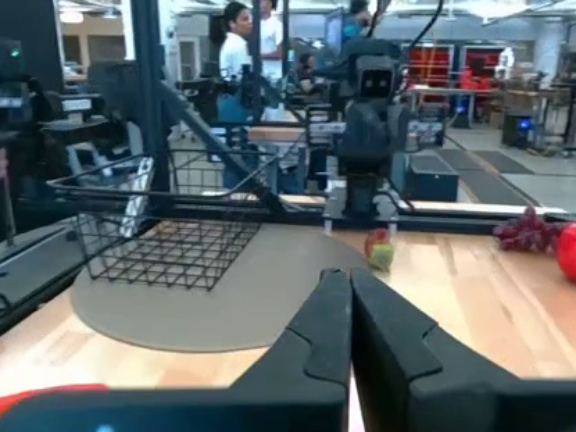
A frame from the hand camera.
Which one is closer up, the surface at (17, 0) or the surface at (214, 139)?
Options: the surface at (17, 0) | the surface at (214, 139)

the surface at (214, 139)

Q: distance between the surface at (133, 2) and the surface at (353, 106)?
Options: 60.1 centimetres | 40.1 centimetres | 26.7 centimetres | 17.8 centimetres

40.1 centimetres

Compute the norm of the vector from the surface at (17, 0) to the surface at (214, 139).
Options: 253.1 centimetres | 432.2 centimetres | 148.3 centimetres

253.1 centimetres

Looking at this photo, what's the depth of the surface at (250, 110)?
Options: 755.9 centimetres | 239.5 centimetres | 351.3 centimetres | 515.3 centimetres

239.5 centimetres

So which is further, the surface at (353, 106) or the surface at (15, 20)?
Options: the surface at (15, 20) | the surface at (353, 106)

the surface at (15, 20)

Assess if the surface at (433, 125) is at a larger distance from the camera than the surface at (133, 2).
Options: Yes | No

No

